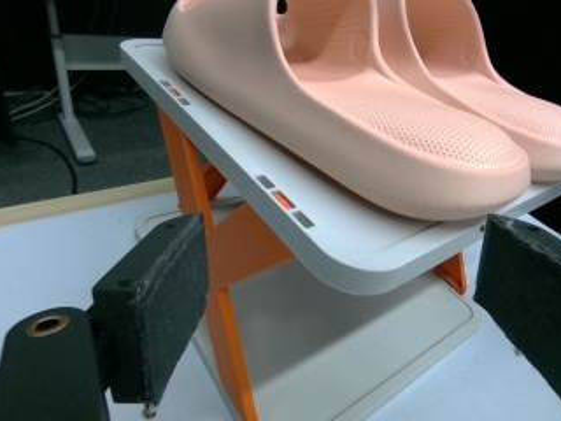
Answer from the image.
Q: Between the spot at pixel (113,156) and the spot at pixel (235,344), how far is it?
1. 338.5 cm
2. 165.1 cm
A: 2
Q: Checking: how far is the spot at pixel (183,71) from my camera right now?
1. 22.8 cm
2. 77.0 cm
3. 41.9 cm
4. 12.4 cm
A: 1
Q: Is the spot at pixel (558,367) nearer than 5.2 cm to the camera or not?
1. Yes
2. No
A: 2
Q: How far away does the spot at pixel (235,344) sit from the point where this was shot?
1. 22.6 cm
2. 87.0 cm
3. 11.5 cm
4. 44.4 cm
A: 1
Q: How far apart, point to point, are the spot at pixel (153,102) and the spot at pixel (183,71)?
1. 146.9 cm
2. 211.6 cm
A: 2
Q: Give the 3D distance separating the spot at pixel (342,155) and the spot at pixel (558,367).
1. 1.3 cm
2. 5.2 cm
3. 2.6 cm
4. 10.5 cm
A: 4
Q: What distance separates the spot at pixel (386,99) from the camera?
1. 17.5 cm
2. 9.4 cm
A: 1
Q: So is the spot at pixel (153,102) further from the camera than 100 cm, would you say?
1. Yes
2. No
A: 1
